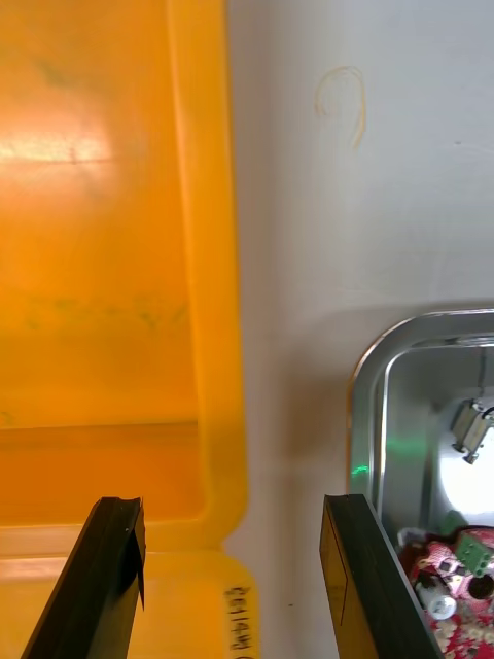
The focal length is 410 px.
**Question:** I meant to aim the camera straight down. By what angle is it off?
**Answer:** 18 deg

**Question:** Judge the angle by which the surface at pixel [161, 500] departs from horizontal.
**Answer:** 88 deg

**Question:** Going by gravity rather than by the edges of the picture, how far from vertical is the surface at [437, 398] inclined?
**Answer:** 89 deg

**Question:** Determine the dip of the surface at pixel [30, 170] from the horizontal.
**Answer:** 0 deg

